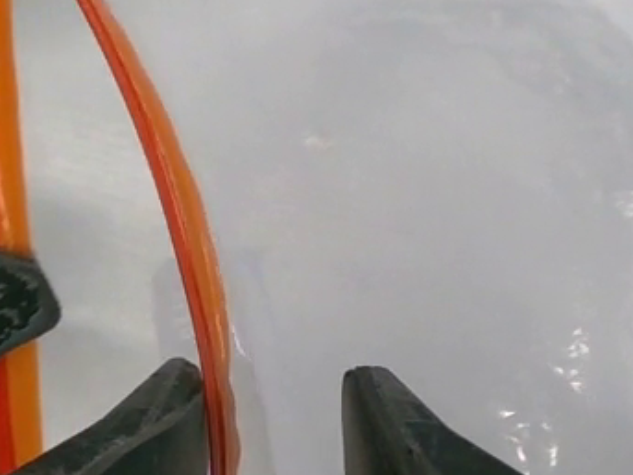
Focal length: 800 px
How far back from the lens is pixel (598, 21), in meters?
Close to 0.346 m.
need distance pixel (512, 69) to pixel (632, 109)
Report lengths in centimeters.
Estimated: 5.3 cm.
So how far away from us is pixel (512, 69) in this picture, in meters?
Estimated at 0.342 m.
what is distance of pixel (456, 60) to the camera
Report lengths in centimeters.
Roughly 34.1 cm.
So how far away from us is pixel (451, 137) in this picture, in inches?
13.3 in from the camera.
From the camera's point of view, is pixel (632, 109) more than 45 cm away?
Nope
